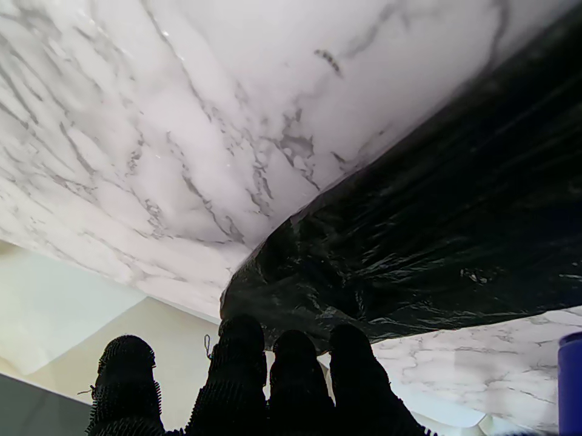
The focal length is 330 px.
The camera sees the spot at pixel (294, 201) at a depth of 4.8 in.
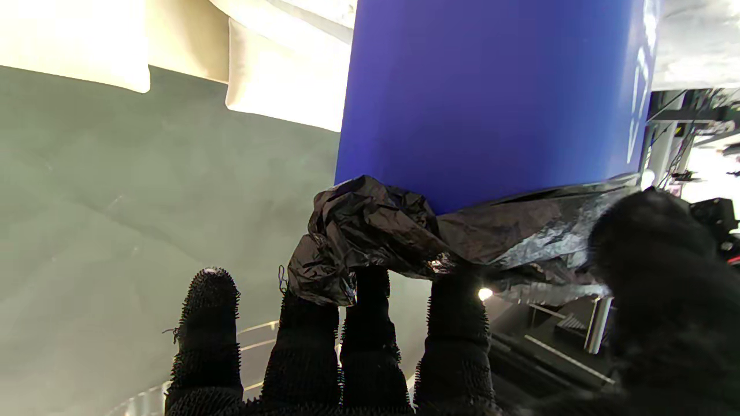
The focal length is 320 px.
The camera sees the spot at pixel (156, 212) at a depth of 19.5 in.
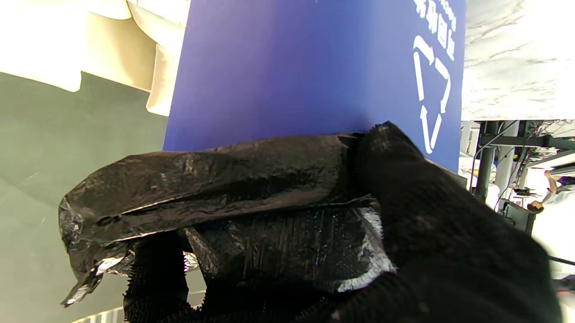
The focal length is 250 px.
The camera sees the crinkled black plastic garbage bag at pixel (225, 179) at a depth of 3.3 in.
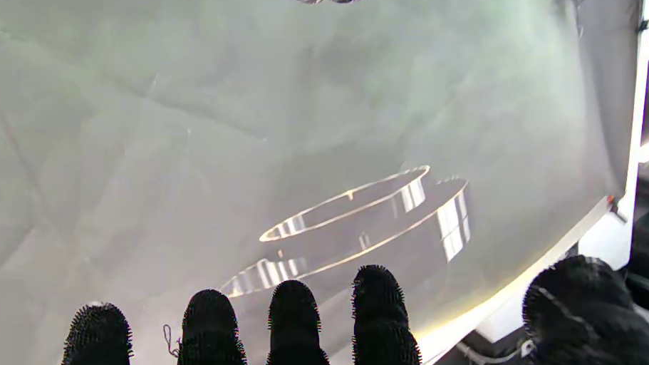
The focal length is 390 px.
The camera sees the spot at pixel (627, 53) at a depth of 47.6 in.
